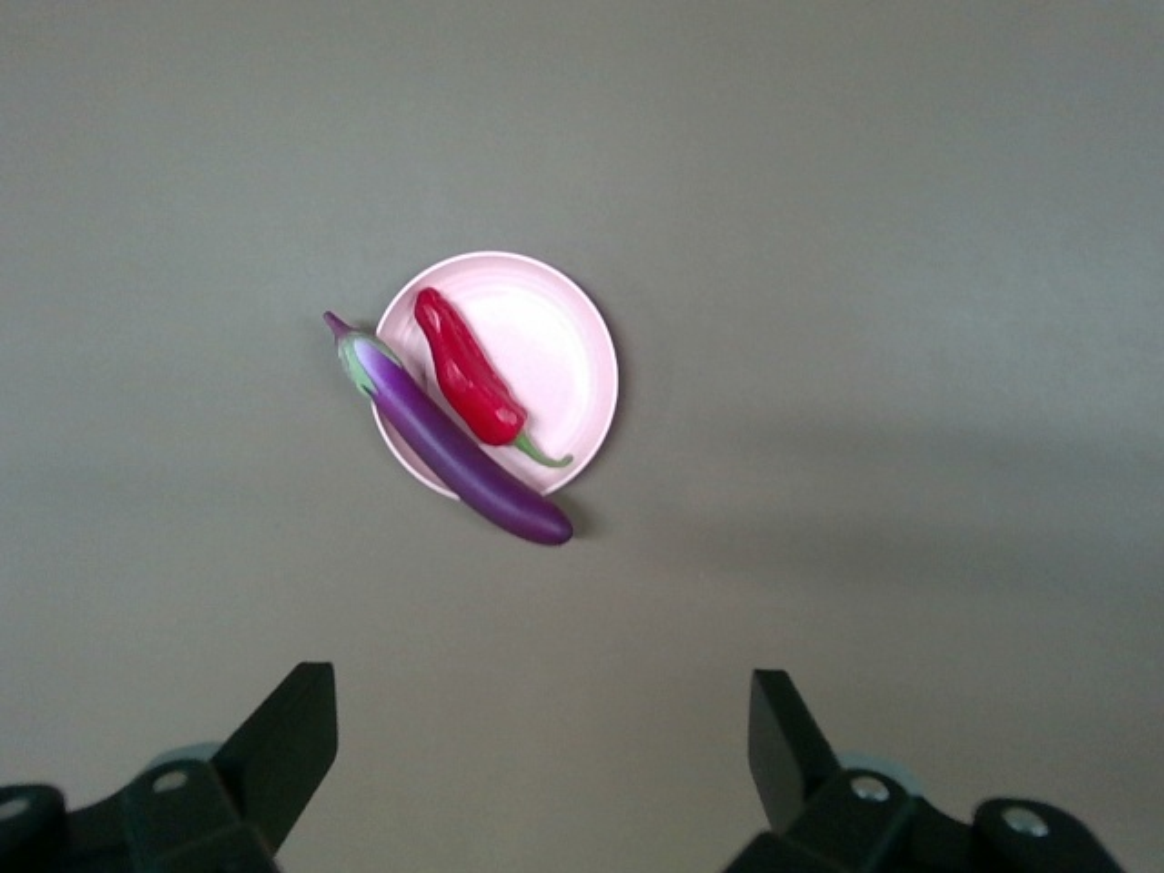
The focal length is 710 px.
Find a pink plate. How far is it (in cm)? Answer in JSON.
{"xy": [542, 335], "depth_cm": 56.7}
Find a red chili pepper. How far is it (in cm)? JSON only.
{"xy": [470, 382], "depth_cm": 53.8}
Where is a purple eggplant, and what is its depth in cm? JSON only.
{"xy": [479, 481], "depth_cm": 52.8}
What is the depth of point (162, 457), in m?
0.607
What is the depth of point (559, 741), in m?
0.617
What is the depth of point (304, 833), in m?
0.647
